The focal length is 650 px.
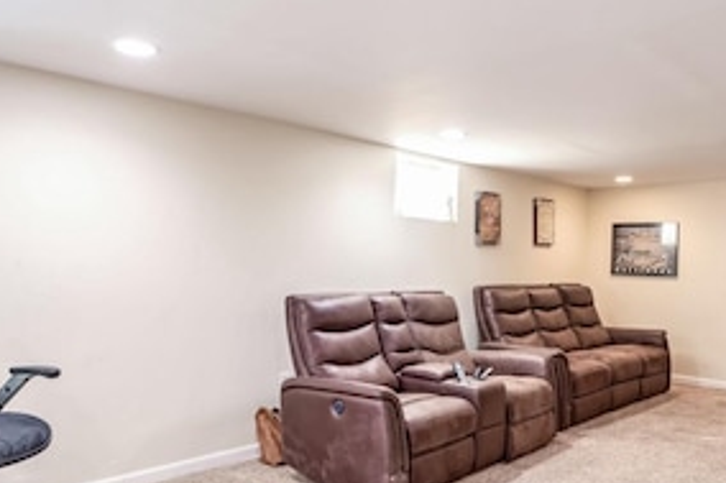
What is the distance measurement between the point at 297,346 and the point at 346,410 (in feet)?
2.39

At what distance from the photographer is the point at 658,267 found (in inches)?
263

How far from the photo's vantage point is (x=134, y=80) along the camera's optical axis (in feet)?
11.2

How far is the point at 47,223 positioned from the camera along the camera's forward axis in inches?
131

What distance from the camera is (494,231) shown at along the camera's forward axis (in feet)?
19.4

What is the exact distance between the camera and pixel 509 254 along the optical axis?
6194 mm

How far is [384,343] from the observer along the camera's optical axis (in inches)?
170

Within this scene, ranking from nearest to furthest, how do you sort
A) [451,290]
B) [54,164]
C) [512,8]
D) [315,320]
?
[512,8]
[54,164]
[315,320]
[451,290]

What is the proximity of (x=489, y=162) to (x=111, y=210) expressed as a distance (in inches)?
129

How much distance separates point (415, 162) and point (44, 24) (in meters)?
3.11

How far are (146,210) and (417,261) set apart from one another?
2.31m

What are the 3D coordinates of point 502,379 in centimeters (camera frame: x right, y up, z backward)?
(93, -90, -421)

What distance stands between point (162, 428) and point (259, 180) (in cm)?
157

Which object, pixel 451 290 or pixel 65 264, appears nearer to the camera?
pixel 65 264

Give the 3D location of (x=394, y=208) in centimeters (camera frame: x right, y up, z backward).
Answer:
(28, 27, -508)

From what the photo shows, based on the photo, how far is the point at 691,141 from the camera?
4.49 metres

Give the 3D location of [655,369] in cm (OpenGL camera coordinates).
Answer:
(269, -116, -576)

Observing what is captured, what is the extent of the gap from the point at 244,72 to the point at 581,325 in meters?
4.33

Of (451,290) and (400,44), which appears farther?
(451,290)

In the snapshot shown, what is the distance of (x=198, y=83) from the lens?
11.2 feet

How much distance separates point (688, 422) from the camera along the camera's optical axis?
4863 millimetres

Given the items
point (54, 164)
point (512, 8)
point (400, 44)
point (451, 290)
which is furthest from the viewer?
point (451, 290)

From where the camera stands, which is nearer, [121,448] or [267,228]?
[121,448]
